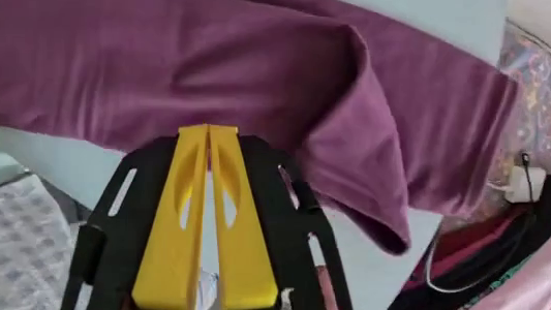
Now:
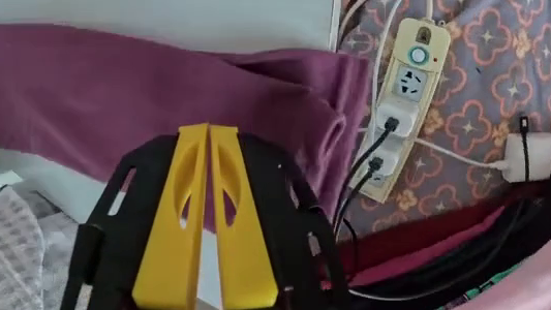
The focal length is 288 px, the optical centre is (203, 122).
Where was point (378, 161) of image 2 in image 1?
hidden
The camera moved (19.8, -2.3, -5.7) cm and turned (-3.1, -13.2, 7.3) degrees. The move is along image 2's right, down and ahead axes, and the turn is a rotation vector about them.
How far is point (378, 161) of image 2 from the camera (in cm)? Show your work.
Same point in image 1: hidden, so can't triangulate
Depth ≈ 28.0 cm
